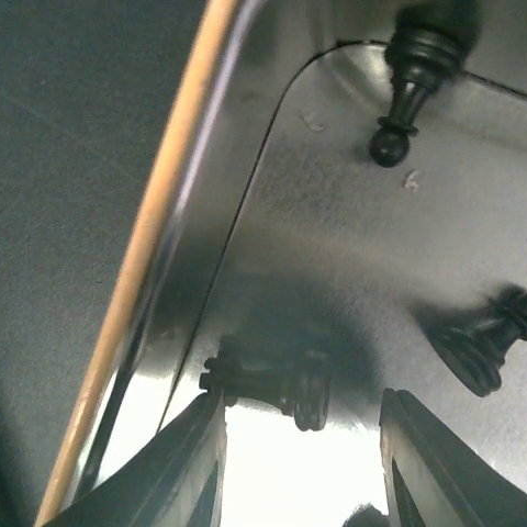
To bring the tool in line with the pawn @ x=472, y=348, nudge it right.
